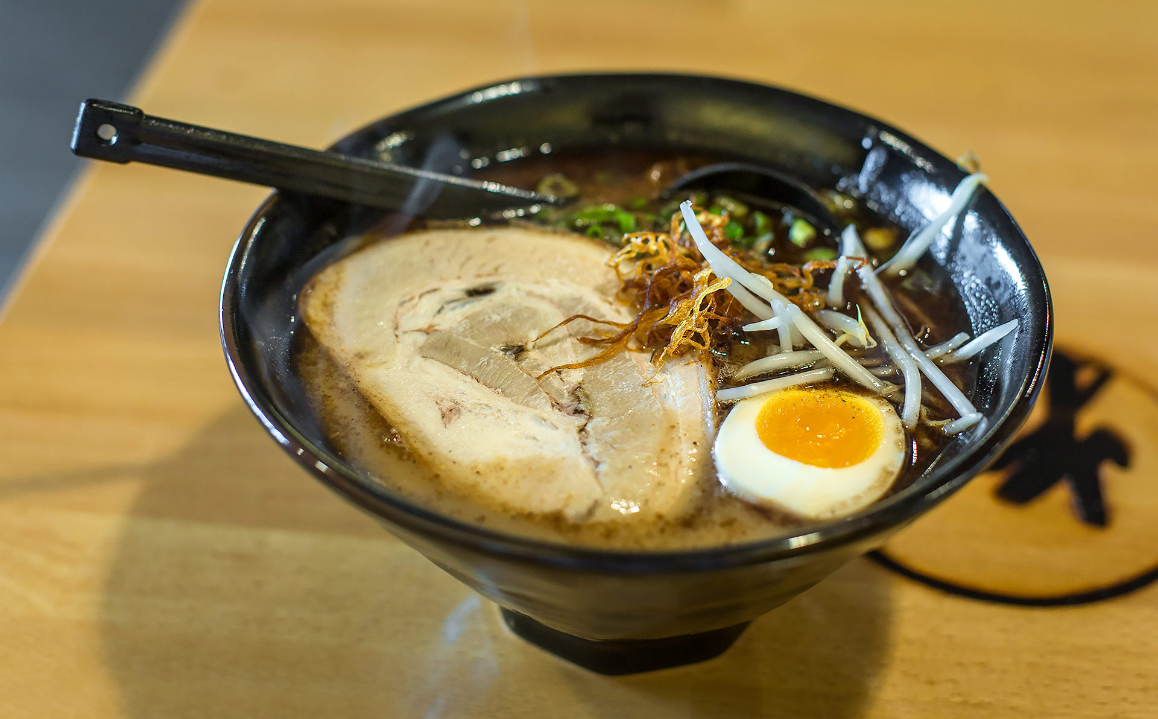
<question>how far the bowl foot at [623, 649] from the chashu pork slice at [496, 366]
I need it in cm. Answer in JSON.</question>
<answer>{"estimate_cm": 8.2}</answer>
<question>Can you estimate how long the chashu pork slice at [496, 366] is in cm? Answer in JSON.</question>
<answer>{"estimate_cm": 11.6}</answer>
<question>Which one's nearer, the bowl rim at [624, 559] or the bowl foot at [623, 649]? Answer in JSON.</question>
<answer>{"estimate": "bowl rim"}</answer>
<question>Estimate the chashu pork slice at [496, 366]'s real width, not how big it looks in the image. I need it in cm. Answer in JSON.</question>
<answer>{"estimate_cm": 7.6}</answer>
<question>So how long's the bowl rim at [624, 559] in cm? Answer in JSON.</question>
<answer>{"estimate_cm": 16.8}</answer>
